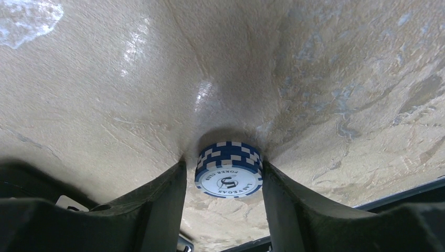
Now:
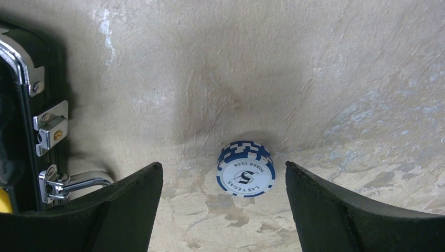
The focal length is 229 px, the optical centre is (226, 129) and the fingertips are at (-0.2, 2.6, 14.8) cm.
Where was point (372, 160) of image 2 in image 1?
[382, 81]
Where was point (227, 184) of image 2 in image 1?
[220, 193]
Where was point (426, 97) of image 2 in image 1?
out of view
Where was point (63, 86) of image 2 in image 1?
[57, 183]
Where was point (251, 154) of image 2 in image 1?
[210, 165]
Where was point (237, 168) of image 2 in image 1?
[212, 180]
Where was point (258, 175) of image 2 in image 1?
[237, 176]
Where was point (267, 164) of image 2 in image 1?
[233, 165]
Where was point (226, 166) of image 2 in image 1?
[200, 183]
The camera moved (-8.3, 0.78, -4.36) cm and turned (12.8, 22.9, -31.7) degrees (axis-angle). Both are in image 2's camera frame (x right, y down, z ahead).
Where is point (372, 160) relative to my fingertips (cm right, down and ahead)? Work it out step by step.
Match in image 1: (382, 81)
Lens distortion: small
With the camera's turn undone = (382, 81) rotated by (-12.8, -22.9, 31.7) degrees = (265, 187)
Shift in x = 265 - 372 = -107 px
Pixels from centre = 265 - 226 = 39 px
Depth = (focal length × move right - pixels from centre × move ahead) / shift = (229 × (-8.3) - 39 × (-4.36)) / (-107) = (-1900.7 - (-170.04)) / (-107) = -1730.66 / (-107) = 16.2 cm
Right of the camera ≈ 10.5 cm
Down from the camera ≈ 2.3 cm
From the fingertips = (right, down, depth) - fingertips = (10.5, 2.3, 16.2) - (-0.2, 2.6, 14.8) = (10.7, -0.3, 1.4) cm
If I closed now, would that point be between the fingertips? no
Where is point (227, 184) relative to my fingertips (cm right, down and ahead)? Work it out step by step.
Match in image 1: (220, 193)
Lens distortion: small
With the camera's turn undone = (220, 193) rotated by (-12.8, -22.9, 31.7) degrees = (62, 219)
Shift in x = 62 - 227 = -165 px
Pixels from centre = 62 - 226 = -164 px
Depth = (focal length × move right - pixels from centre × move ahead) / shift = (229 × (-8.3) - (-164) × (-4.36)) / (-165) = (-1900.7 - 715.04) / (-165) = -2615.74 / (-165) = 15.9 cm
Right of the camera = (x - centre x) × depth / focal length = (227 - 226) × 15.9 / 229 = 0.1 cm
Down from the camera = (y - centre y) × depth / focal length = (184 - 129) × 15.9 / 229 = 3.8 cm
From the fingertips = (right, down, depth) - fingertips = (0.1, 3.8, 15.9) - (-0.2, 2.6, 14.8) = (0.3, 1.2, 1.1) cm
If I closed now, would that point be between the fingertips? maybe
